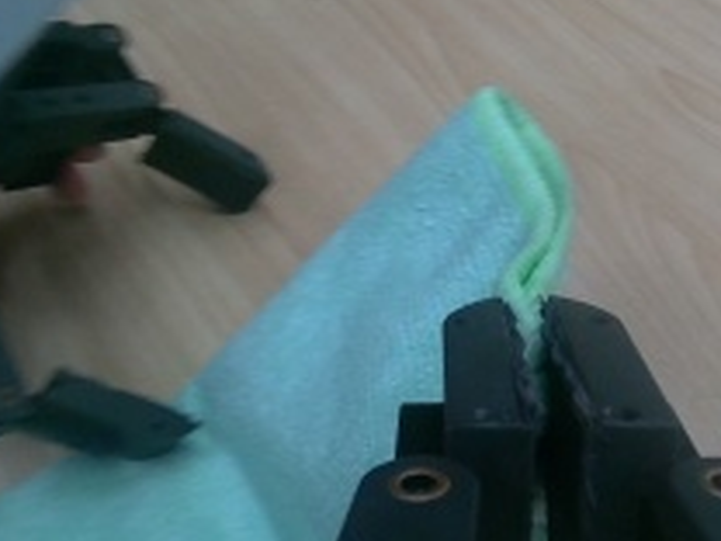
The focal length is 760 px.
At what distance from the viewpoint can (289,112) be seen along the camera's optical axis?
1.030 feet

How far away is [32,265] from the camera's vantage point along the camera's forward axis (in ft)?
0.946

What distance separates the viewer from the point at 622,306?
0.747 feet

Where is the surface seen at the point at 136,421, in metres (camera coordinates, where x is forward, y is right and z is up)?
(0.210, -0.059, -0.041)

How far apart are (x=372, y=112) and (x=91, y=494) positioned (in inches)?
6.75

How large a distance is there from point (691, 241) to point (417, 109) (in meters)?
0.120

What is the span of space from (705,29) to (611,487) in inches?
11.19

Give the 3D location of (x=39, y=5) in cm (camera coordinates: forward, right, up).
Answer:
(18.2, -7.0, 5.9)

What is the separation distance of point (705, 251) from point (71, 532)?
0.208 m

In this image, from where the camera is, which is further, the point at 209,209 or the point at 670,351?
the point at 209,209

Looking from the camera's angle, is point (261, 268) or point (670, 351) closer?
point (670, 351)

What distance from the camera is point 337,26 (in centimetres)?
34.5

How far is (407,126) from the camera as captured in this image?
297 millimetres

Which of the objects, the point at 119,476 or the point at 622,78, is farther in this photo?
the point at 622,78

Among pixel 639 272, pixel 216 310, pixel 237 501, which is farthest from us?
pixel 216 310

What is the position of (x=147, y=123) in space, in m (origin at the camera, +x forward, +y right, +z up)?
(0.260, -0.068, 0.048)

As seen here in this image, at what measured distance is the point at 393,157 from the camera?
0.287 meters

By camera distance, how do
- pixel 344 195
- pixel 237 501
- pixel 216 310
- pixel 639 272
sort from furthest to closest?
pixel 344 195, pixel 216 310, pixel 639 272, pixel 237 501

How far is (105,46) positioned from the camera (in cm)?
25.6

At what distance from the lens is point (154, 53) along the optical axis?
1.171 ft

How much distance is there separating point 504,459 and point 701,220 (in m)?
0.200

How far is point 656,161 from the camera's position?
10.29 inches

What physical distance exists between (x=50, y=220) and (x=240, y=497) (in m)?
0.147
